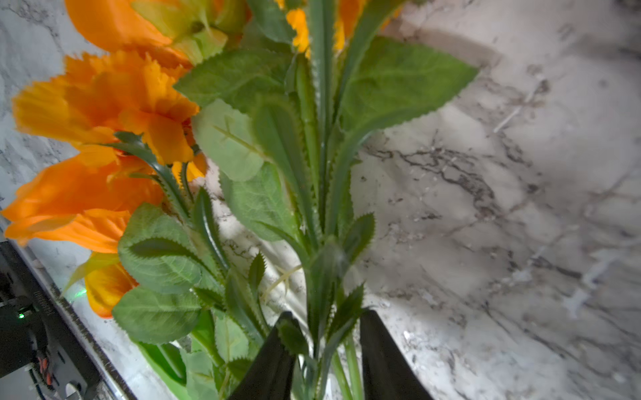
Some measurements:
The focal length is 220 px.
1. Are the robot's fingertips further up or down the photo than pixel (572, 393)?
Up.
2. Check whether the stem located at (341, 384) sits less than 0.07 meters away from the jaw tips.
Yes.
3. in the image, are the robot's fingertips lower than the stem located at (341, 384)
No.
